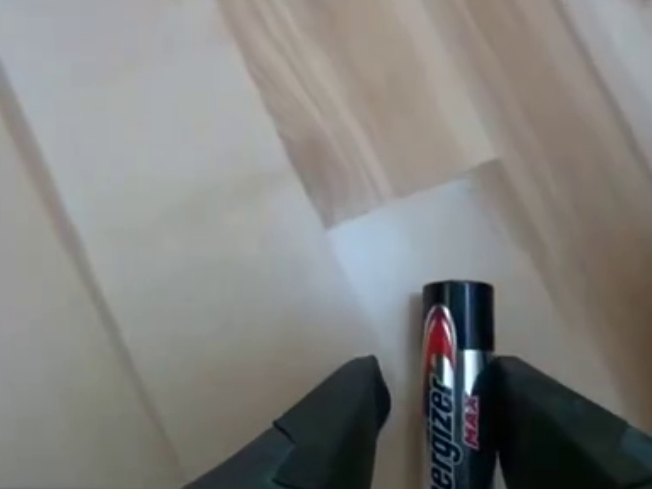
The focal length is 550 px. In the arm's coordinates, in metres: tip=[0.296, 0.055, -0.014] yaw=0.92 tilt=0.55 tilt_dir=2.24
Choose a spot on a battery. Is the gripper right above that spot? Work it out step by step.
Battery: pixel (457, 301)
Where the gripper would land: (425, 382)
Gap right in the picture ≈ 0.003 m
Gap up in the picture ≈ 0.015 m
Picture right, in the arm's axes = (cos(yaw), sin(yaw)) = (cos(0.92), sin(0.92)) = (0.606, 0.796)
Picture up, in the arm's axes = (-sin(yaw), cos(yaw)) = (-0.796, 0.606)
Move = gap right × picture right + gap up × picture up = 0.003 × (0.606, 0.796) + 0.015 × (-0.796, 0.606) = (-0.010, 0.011) m
Target = tip + move = (0.296, 0.055) + (-0.010, 0.011) = (0.286, 0.066) m
Distance to move = √((-0.010)² + 0.011²) = 0.015 m
Lined up (within 0.02 m)? 0.015 < 0.02, so yes
